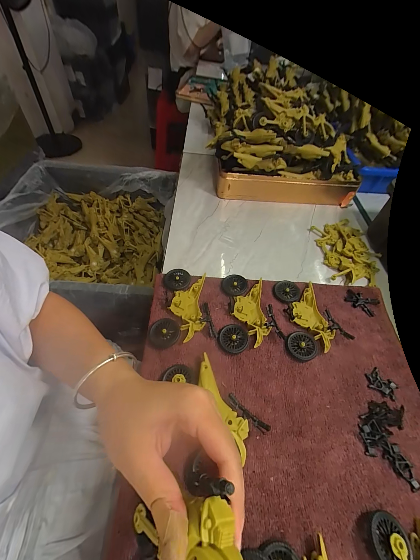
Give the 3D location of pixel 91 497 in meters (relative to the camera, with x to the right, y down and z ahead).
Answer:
(-0.131, 0.241, 0.259)

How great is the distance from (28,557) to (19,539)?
0.101 ft

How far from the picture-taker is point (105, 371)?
0.631 feet

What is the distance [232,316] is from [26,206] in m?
0.625

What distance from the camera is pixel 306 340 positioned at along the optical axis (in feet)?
0.972

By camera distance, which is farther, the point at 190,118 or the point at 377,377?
the point at 190,118

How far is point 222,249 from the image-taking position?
402mm

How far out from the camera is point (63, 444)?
259 millimetres

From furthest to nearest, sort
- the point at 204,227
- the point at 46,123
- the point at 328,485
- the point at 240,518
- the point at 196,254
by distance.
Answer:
the point at 46,123 > the point at 204,227 > the point at 196,254 > the point at 328,485 > the point at 240,518

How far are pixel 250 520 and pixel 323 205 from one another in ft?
1.677

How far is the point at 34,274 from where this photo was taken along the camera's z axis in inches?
9.25

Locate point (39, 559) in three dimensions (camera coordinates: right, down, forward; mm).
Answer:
(-159, 261, 218)

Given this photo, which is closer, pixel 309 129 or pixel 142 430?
pixel 142 430

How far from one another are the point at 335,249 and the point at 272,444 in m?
0.315

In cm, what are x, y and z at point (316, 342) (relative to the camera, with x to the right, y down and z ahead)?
(13.6, 8.0, 29.9)

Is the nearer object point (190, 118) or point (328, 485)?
point (328, 485)

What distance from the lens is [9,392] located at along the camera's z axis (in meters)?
0.171

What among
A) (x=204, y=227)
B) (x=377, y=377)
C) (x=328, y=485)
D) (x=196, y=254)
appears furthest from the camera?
(x=204, y=227)

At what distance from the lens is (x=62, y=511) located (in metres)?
0.240

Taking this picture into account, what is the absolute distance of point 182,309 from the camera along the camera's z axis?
0.311 meters

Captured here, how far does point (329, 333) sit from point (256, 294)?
105 millimetres

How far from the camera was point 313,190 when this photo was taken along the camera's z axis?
18.31 inches

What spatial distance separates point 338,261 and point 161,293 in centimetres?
29.3
